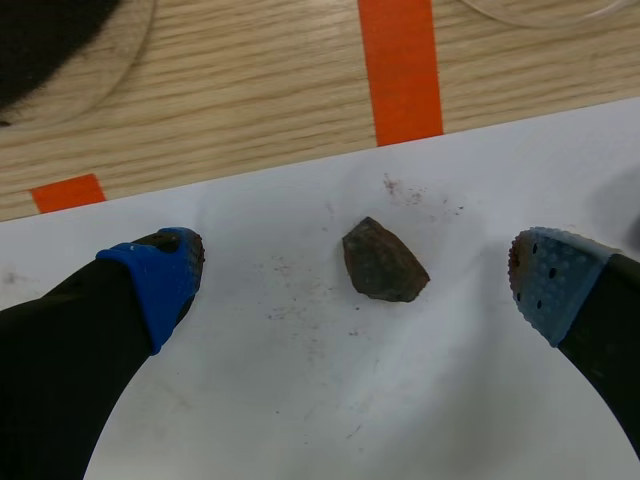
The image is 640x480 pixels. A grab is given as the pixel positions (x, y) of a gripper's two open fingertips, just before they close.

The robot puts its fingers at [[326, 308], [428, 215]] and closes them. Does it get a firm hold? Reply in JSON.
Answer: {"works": true}

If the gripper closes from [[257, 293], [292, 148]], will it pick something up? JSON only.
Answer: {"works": false, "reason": "misses"}

